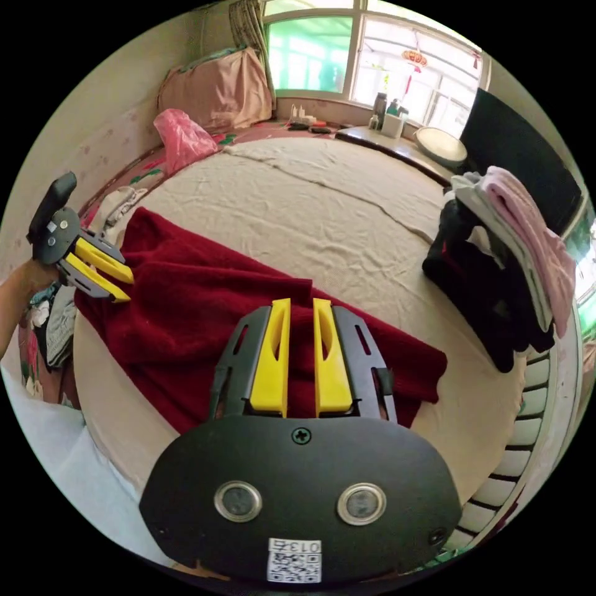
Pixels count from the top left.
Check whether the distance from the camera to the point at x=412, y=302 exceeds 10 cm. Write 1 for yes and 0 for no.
1

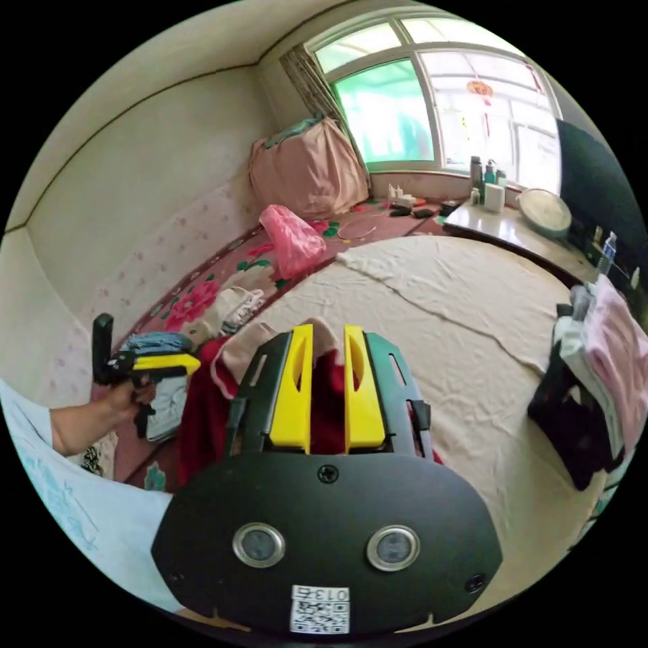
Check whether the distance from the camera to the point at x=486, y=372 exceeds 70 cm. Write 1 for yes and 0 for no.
0

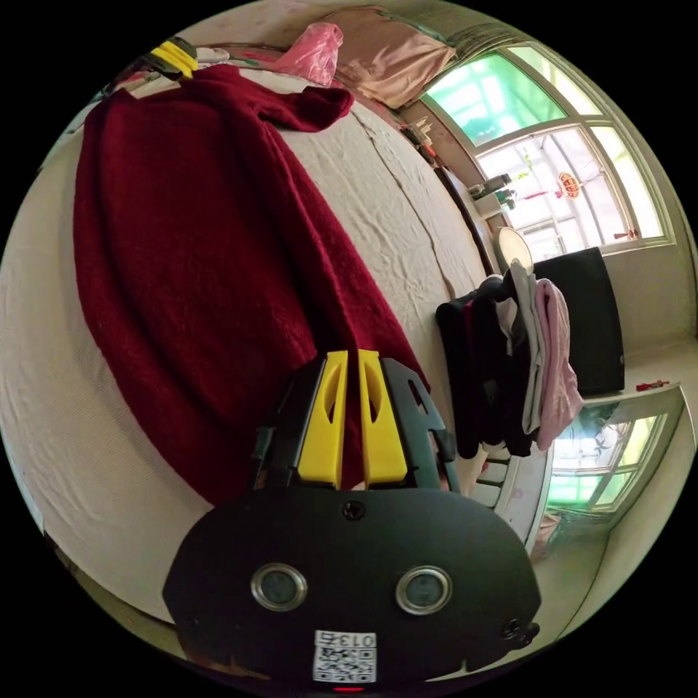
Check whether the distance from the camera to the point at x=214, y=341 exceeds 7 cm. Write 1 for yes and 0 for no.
1

